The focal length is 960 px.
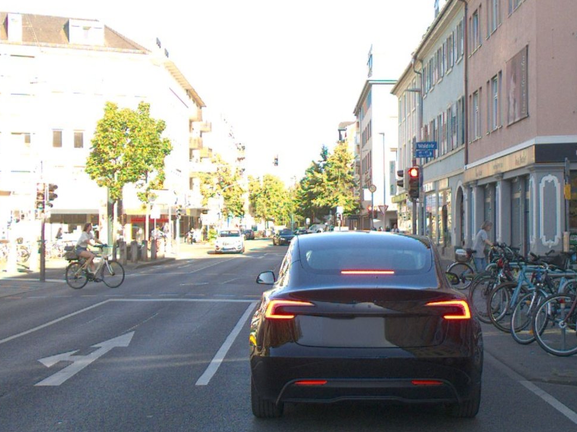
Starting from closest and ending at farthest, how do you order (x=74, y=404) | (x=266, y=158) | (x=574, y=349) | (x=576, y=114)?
1. (x=74, y=404)
2. (x=574, y=349)
3. (x=576, y=114)
4. (x=266, y=158)

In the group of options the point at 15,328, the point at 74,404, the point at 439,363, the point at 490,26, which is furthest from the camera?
the point at 490,26

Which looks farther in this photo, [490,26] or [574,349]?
[490,26]

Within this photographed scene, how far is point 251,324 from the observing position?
1519cm

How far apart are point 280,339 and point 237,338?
6100 millimetres

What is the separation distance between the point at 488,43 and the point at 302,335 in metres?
30.7

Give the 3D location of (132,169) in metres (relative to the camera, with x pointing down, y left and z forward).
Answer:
(-2.09, 7.32, 45.64)

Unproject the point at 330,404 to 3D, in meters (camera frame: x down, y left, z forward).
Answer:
(1.39, -0.32, 7.36)

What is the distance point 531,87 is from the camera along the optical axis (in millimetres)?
28955

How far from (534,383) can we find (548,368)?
98 centimetres

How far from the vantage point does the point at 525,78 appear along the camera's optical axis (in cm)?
2967

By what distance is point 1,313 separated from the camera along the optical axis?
18.6 meters

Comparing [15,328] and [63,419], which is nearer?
[63,419]

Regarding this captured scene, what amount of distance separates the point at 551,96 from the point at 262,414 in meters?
22.6

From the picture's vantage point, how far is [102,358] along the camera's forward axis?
442 inches

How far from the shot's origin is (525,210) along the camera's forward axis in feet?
102

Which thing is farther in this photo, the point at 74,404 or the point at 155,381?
the point at 155,381

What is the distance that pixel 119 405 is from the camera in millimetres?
8203

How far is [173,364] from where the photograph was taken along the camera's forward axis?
10.7 meters

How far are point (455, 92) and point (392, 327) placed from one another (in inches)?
1498

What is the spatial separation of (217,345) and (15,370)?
9.14ft

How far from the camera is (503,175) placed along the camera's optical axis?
33.2m

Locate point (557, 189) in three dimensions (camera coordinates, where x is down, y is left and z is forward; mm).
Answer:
(-744, -7988, 27948)
